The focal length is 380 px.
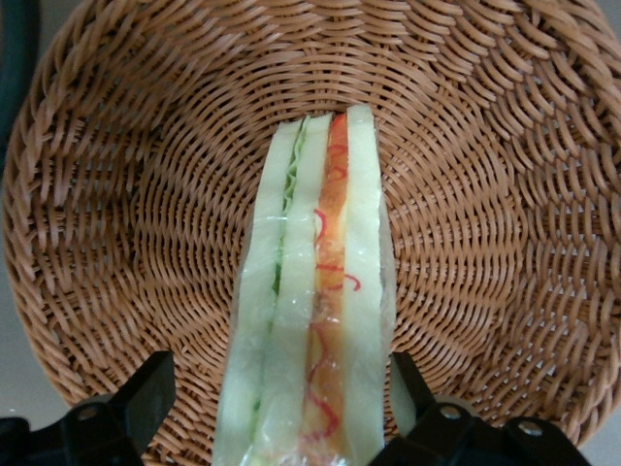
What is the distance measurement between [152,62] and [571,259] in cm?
21.7

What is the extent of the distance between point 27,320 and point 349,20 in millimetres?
212

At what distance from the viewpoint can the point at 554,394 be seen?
0.179m

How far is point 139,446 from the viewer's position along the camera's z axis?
11.8cm

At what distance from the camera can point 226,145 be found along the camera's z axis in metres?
0.197

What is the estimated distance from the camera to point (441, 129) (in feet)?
0.617

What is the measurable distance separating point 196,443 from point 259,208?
0.151 meters

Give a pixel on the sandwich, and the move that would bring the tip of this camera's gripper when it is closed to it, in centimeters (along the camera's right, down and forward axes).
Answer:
(310, 311), offset (1.1, -2.9, -4.3)

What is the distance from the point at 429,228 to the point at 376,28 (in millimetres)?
101

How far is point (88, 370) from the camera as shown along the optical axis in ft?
0.646

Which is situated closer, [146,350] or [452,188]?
[452,188]

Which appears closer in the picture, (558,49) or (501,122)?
(558,49)

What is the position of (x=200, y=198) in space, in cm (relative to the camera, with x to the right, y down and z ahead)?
(-6.1, -2.2, 20.5)

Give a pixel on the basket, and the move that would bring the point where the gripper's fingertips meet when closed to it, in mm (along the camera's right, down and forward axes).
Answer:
[505,193], offset (110, -75, 28)

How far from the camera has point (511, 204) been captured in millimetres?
193

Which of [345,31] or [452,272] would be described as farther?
[452,272]

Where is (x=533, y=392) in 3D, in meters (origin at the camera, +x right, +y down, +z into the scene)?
(0.110, 0.077, 0.187)

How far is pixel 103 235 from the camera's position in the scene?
0.667ft

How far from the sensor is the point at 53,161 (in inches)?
6.80
